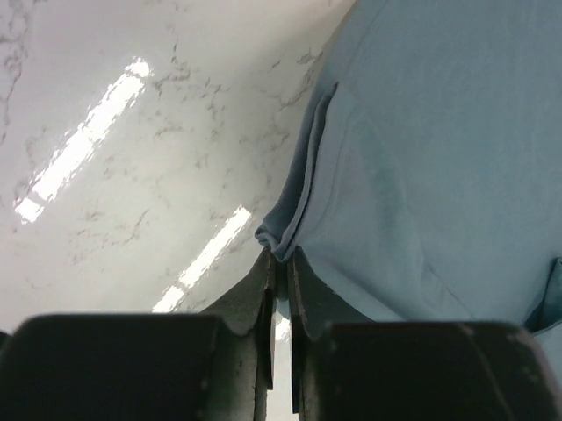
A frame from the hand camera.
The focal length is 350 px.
Report the distance the cloth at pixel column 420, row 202 lies ahead of the fingertips along the gripper's heading. Answer: 11.2 centimetres
The cloth is on the left or the right of the end effector? Answer: Right
